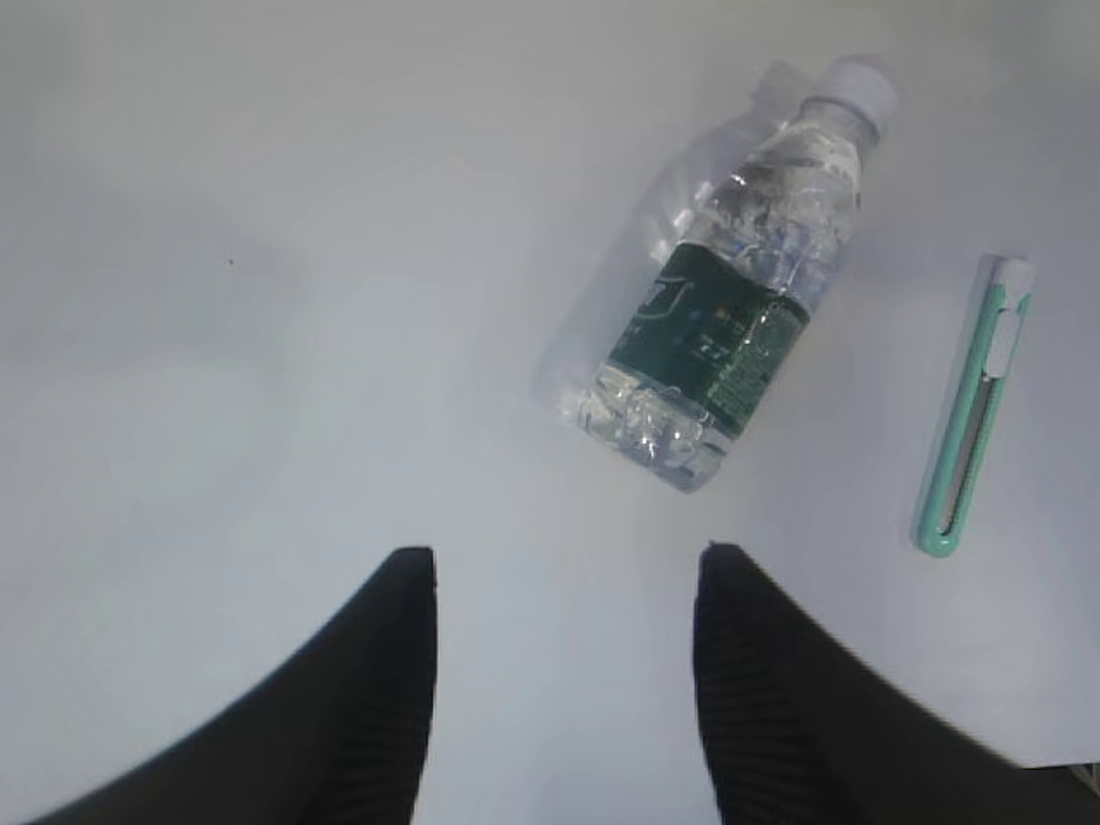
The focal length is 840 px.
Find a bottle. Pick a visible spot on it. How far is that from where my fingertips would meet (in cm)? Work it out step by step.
Where the fingertips would meet: at (566, 607), depth ≈ 12.0 cm
Bottle: at (690, 370), depth ≈ 30.9 cm
Forward = object depth - fingertip depth = 30.9 - 12.0 = 18.9 cm
Right of the fingertips ≈ 4.9 cm
Down from the fingertips ≈ -3.7 cm
Total distance = sqrt(forward^2 + right^2 + down^2) = sqrt(18.9^2 + 4.9^2 + (-3.7)^2) = 19.9 cm
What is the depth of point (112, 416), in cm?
37.0
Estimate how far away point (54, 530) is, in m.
0.368
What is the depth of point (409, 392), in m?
0.368
